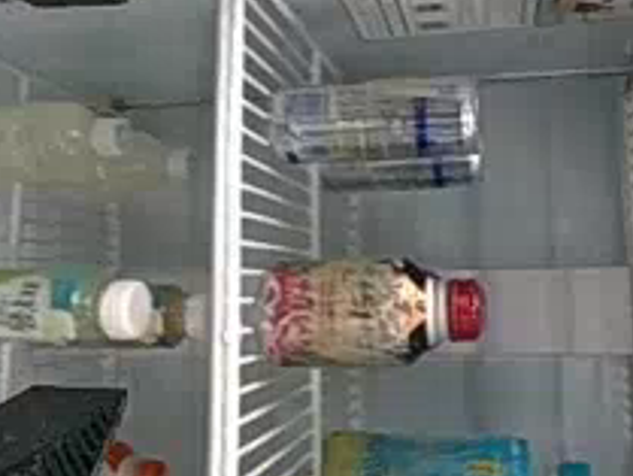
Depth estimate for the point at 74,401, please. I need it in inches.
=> 7 inches
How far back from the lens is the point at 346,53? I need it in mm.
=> 576 millimetres
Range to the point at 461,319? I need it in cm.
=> 38 centimetres
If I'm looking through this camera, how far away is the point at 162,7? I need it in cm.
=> 48 centimetres
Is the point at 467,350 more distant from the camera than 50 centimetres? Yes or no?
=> Yes
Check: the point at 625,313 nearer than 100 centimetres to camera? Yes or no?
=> Yes
